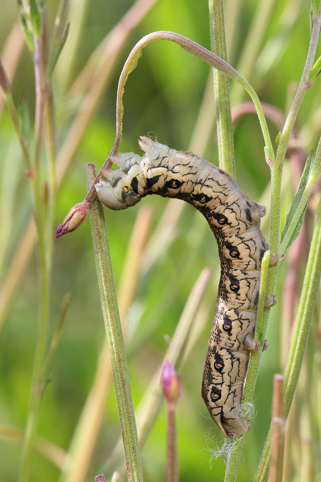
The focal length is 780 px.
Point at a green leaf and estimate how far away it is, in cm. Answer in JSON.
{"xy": [297, 201], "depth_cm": 12.1}
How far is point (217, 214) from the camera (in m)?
0.157
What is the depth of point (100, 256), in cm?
11.9
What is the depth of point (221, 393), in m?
0.158
